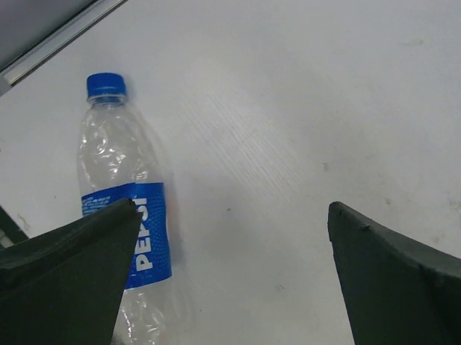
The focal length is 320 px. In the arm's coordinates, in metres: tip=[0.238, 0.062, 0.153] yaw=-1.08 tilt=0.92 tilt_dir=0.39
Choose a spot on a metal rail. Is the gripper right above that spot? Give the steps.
Metal rail: at (54, 42)
Going straight down, the gripper lands at: (218, 192)
Offset right in the image ~ -0.146 m
Offset up in the image ~ 0.132 m
Image right, in the arm's axes = (cos(yaw), sin(yaw)) = (cos(-1.08), sin(-1.08)) = (0.471, -0.882)
Image up, in the arm's axes = (-sin(yaw), cos(yaw)) = (0.882, 0.471)
Move = offset right * image right + offset up * image up = -0.146 * (0.471, -0.882) + 0.132 * (0.882, 0.471) = (0.048, 0.191) m
Target = tip + move = (0.238, 0.062) + (0.048, 0.191) = (0.286, 0.253) m
Length of the move = sqrt(0.048**2 + 0.191**2) = 0.197 m
Lined up (within 0.02 m)? 0.197 >= 0.02, so no
